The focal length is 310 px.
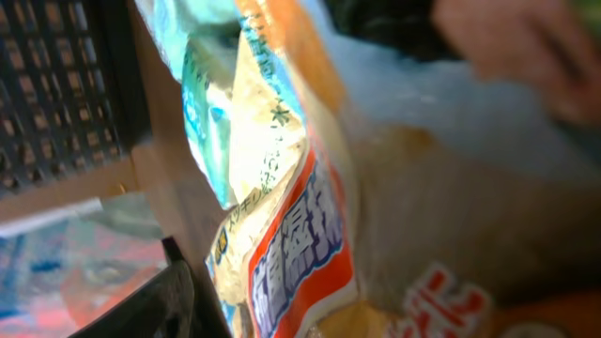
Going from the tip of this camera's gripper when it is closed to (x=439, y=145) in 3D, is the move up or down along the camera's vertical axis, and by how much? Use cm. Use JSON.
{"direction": "up", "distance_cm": 4.0}

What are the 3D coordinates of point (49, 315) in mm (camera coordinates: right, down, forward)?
(-713, 425, 866)

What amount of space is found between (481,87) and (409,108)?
14 millimetres

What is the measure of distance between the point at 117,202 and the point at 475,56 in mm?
972

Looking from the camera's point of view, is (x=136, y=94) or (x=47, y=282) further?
(x=47, y=282)

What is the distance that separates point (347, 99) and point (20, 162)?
441 mm

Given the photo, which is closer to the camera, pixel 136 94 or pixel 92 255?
pixel 136 94

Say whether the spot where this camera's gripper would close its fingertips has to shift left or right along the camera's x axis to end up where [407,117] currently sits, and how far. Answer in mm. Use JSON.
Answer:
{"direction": "right", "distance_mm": 25}

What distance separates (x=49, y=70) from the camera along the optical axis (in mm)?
339

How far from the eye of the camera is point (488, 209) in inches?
2.48

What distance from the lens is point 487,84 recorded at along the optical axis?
0.061m

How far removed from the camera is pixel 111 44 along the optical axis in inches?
14.55

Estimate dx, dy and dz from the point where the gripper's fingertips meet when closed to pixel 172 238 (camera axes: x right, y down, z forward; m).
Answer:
(-0.231, 0.095, 0.466)

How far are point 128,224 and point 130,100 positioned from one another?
619 mm

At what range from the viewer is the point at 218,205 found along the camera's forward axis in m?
0.260

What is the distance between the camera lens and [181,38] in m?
0.144

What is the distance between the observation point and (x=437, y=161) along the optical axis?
2.65 inches

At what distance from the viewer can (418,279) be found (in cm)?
6.8

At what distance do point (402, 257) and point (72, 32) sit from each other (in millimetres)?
425

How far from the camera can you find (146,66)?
14.04 inches

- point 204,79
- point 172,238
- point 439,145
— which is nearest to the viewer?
point 439,145

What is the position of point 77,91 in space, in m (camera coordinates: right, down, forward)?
(-0.265, -0.092, 0.363)

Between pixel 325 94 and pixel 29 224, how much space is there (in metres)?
0.983

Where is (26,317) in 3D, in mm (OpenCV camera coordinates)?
(-749, 415, 837)

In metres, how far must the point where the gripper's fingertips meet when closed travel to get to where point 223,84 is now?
0.075

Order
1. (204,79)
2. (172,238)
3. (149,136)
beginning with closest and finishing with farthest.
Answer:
(204,79), (149,136), (172,238)
